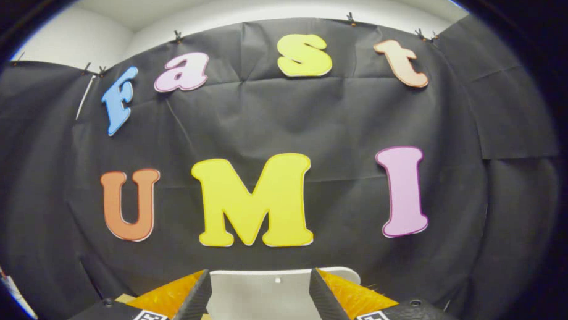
### In this image, is the spot at pixel (365,122) over 0.4 m away from the camera?
Yes

### In this image, is the spot at pixel (304,286) over 0.1 m away from the camera?
Yes

### In this image, is the spot at pixel (223,268) over 1 m away from the camera?
No

